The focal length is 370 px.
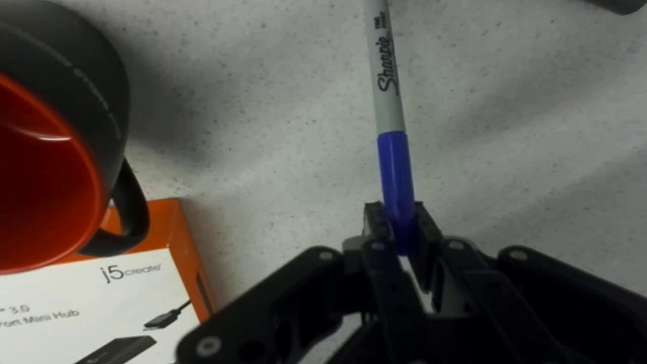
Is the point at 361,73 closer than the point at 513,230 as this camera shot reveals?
Yes

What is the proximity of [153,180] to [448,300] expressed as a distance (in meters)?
0.18

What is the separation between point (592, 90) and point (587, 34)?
0.04 meters

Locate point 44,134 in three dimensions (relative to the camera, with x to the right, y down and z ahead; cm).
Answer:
(-14.1, -2.4, 18.6)

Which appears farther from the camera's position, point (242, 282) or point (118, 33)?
point (242, 282)

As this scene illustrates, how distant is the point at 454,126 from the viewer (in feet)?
0.79

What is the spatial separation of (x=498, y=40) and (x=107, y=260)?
0.809 feet

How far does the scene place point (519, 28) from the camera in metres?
0.21

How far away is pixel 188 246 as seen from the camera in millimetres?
241

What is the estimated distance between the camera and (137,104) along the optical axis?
194mm

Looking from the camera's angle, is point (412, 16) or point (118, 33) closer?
point (118, 33)

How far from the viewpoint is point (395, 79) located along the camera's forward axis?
16.1 cm

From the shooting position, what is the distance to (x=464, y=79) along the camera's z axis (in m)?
0.22

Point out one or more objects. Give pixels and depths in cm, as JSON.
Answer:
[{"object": "mug", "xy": [95, 66], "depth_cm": 14.1}, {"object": "marker", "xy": [387, 76], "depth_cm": 16.0}]

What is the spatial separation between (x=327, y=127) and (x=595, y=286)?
154 mm

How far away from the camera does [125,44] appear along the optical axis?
0.18 metres

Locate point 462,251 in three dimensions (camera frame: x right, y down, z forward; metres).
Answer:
(0.046, 0.023, 0.125)

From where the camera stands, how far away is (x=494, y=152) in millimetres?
261
